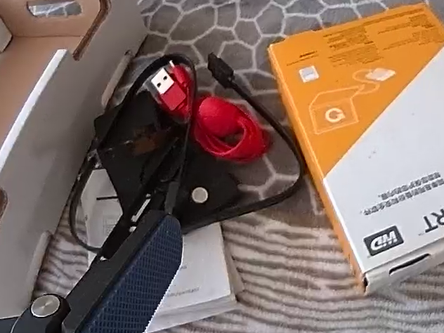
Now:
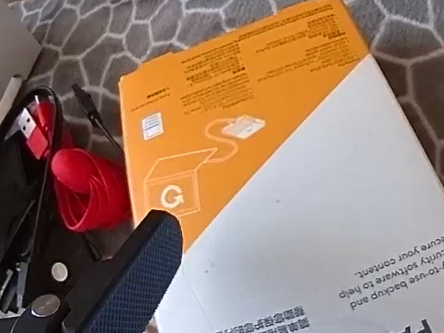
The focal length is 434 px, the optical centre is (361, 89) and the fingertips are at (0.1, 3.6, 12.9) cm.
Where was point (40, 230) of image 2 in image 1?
[186, 159]
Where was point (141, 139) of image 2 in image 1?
[300, 82]
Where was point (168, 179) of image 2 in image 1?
[329, 104]
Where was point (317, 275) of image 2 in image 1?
out of view
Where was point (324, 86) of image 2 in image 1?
[429, 53]
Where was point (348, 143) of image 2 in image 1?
out of view
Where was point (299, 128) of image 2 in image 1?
[418, 76]
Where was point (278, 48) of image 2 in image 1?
[393, 31]
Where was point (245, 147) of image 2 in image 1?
[384, 85]
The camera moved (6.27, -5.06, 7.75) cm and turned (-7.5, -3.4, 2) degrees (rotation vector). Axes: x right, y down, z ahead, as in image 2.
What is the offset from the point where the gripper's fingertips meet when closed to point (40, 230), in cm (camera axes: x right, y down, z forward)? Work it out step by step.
In image 1: (186, 159)
Lens distortion: too large to triangulate
Estimated depth ≈ 14.8 cm
Right of the camera ≈ -14.4 cm
Down from the camera ≈ 6.3 cm
Offset = (right, down, depth) - fingertips = (-14.4, 6.3, 14.8) - (0.1, 3.6, 12.9) = (-14.5, 2.7, 1.9) cm
Between the fingers? no
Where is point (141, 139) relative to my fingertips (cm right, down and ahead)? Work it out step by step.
In image 1: (300, 82)
Lens distortion: too large to triangulate
Estimated depth ≈ 14.6 cm
Right of the camera ≈ -8.2 cm
Down from the camera ≈ 1.8 cm
Offset = (right, down, depth) - fingertips = (-8.2, 1.8, 14.6) - (0.1, 3.6, 12.9) = (-8.3, -1.8, 1.7) cm
Between the fingers? no
